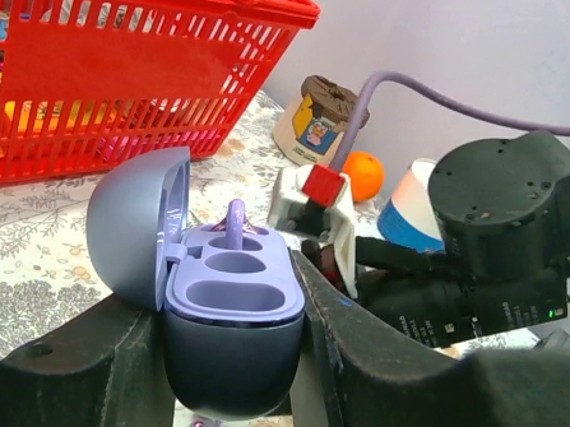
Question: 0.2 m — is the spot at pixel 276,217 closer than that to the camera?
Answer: no

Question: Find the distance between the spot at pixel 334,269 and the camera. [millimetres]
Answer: 295 mm

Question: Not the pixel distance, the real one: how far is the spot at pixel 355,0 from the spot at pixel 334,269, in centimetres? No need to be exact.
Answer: 71 cm

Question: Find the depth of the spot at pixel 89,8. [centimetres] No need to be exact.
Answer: 37 cm

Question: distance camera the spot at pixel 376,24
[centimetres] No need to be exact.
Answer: 86 cm

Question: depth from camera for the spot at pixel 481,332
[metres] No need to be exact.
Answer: 0.30 m

